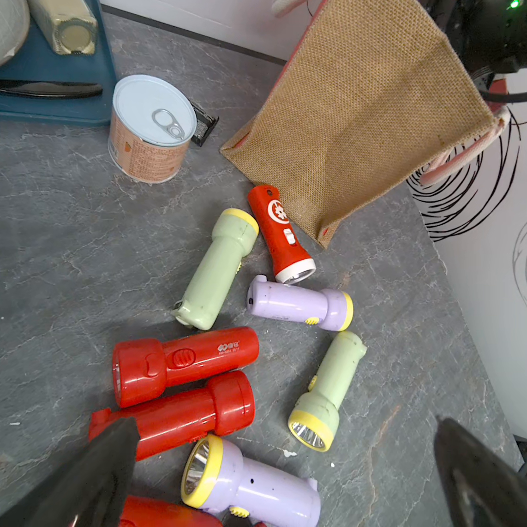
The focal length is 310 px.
<question>Homework: in the wrist camera image, how far above or below the gripper axis is the blue tray at pixel x=35, y=64? No need to be exact. Spell it out.</question>
<answer>One hundred six millimetres up.</answer>
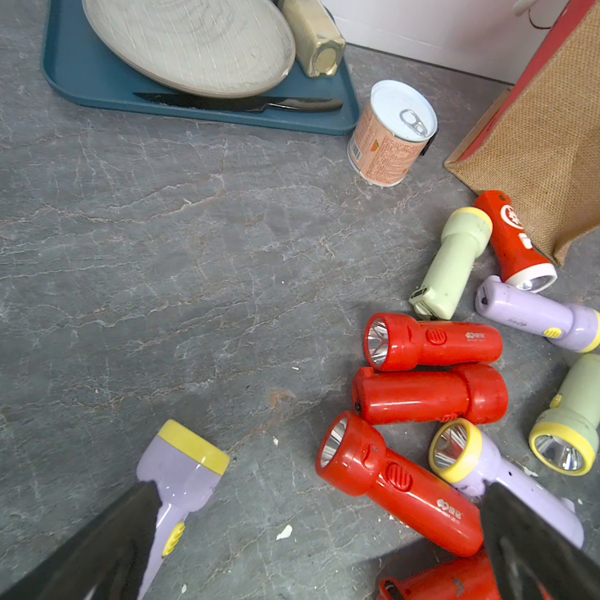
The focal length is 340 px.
<question>Homework: in the wrist camera image, how far above or below the gripper axis is the white lid at pixel x=404, y=111? No need to be exact. Spell it out.</question>
<answer>Ninety-seven millimetres up.</answer>
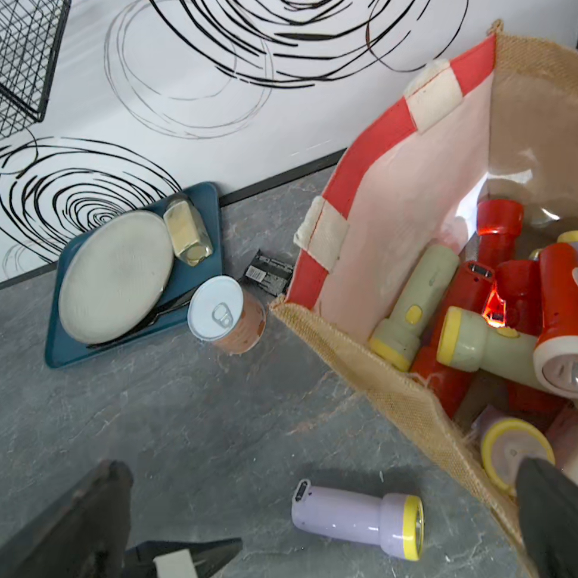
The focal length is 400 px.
<question>Homework: in the wrist camera image, how far above or below the gripper axis is the lilac flashlight at pixel x=331, y=513? No need to be exact. Spell it out.</question>
<answer>Two hundred eighty millimetres down.</answer>
